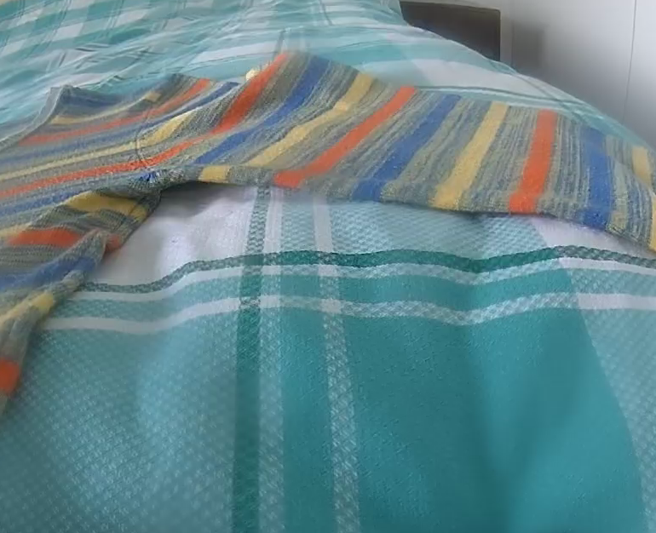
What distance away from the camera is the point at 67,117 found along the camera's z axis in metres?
0.328

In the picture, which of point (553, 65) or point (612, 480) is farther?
point (553, 65)

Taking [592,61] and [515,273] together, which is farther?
[592,61]

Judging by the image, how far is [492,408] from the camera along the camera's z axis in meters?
0.117

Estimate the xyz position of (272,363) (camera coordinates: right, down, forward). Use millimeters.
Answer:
(-13, 23, 123)

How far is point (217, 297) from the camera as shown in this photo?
0.147 m

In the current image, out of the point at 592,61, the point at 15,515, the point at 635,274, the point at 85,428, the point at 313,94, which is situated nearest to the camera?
the point at 15,515

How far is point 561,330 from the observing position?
13.3cm

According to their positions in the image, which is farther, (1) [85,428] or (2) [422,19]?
(2) [422,19]

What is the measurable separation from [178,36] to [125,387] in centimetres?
79.9

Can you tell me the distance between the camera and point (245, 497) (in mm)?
94

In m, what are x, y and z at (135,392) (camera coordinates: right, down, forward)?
(-0.047, 0.030, 0.119)

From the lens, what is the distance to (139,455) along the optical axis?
102 mm

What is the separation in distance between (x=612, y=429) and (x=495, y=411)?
3.0 centimetres

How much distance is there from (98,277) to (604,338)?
157mm

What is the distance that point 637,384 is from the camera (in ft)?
0.377

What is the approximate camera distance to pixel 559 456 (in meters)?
0.104

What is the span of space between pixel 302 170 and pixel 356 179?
0.022 m

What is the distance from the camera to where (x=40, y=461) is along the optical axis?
0.329ft

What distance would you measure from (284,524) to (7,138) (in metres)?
0.344

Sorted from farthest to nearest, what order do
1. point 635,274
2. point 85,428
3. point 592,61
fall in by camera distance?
point 592,61
point 635,274
point 85,428

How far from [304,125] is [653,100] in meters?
1.135

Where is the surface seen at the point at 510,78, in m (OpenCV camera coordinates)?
(0.123, -0.132, 0.324)
